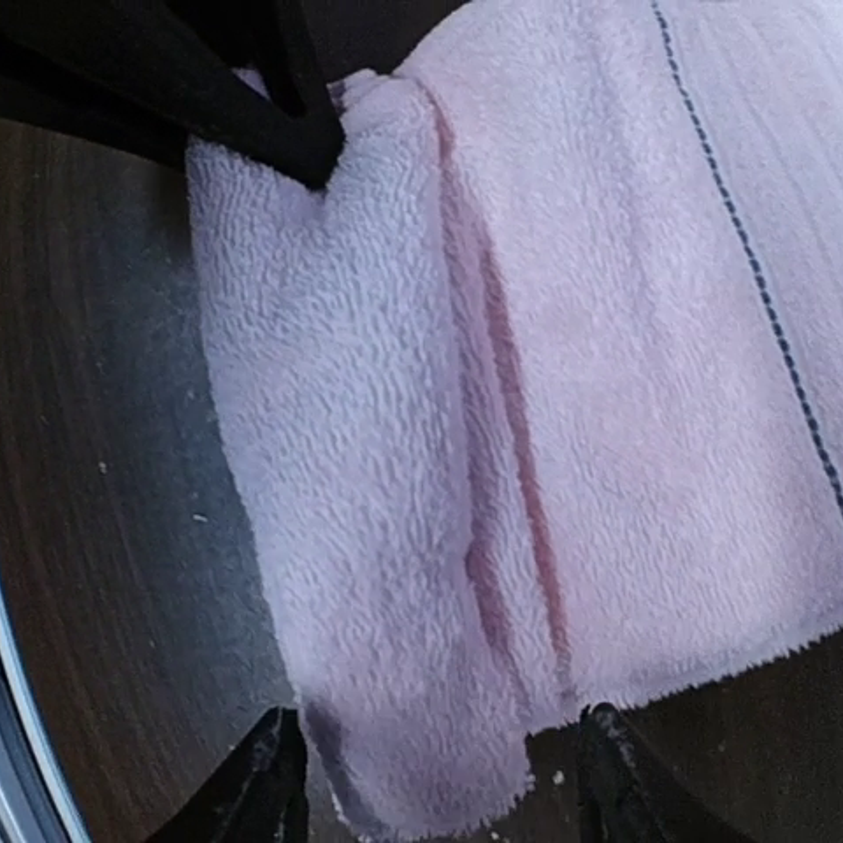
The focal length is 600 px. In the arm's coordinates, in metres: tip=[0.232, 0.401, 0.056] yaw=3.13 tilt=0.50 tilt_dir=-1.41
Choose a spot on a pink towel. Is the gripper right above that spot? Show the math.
Pink towel: at (601, 385)
Spot straight below the gripper: (447, 711)
Error right in the picture: about 0.031 m
Error up in the picture: about 0.063 m
Picture right, in the arm's axes = (cos(yaw), sin(yaw)) = (cos(3.13), sin(3.13)) = (-1.000, 0.012)
Picture up, in the arm's axes = (-sin(yaw), cos(yaw)) = (-0.012, -1.000)
Move = error right * picture right + error up * picture up = 0.031 * (-1.000, 0.012) + 0.063 * (-0.012, -1.000) = (-0.032, -0.063) m
Goal = tip + move = (0.232, 0.401) + (-0.032, -0.063) = (0.200, 0.338) m
Length of the move = sqrt((-0.032)^2 + (-0.063)^2) = 0.071 m
Lined up (within 0.02 m)? 0.071 >= 0.02, so no
